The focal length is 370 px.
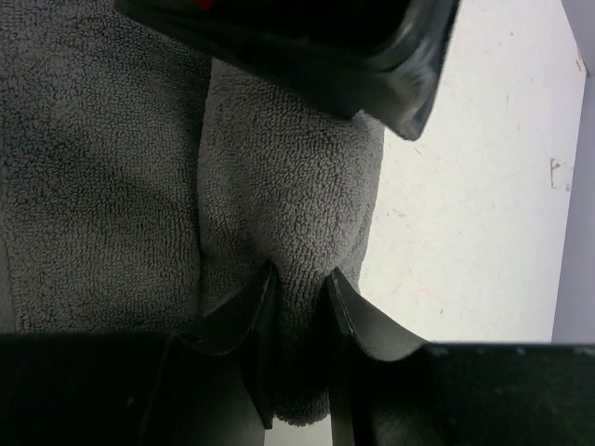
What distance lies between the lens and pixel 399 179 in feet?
0.935

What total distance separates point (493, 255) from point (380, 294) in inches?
7.74

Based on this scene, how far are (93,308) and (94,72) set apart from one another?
3.71 inches

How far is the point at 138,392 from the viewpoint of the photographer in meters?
0.031

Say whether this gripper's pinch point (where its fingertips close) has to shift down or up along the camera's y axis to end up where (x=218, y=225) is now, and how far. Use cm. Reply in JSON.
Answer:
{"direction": "up", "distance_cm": 1.9}

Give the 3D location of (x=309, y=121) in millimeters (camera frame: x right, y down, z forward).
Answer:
(1, -37, 125)

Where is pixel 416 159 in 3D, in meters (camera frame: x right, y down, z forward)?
(0.092, -0.057, 0.301)

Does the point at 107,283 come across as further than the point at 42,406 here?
Yes

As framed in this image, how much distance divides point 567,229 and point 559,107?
199 mm

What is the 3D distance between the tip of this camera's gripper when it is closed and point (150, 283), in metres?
0.064

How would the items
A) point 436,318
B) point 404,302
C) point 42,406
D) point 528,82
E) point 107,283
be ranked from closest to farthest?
point 42,406, point 107,283, point 404,302, point 436,318, point 528,82

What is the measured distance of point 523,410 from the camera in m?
0.030

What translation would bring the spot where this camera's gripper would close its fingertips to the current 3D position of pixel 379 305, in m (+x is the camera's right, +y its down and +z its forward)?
(0.056, 0.038, 0.120)

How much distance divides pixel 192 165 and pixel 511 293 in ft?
1.353

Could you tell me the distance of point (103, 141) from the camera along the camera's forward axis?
144 millimetres

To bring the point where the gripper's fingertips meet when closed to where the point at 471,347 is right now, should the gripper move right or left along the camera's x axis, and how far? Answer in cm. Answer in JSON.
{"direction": "right", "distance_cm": 1.7}

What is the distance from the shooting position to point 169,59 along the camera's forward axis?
0.531 ft

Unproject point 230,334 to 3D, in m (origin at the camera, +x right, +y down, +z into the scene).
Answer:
(-0.016, 0.023, 0.078)

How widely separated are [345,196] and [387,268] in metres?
0.161

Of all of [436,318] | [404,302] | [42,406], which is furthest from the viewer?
[436,318]

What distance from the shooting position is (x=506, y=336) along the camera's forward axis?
0.422 m

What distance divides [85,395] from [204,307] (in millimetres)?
136

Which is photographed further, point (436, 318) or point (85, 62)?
point (436, 318)

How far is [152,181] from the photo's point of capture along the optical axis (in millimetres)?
154

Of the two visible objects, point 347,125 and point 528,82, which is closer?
point 347,125

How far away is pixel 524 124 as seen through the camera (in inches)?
17.97

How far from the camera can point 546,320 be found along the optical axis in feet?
1.683
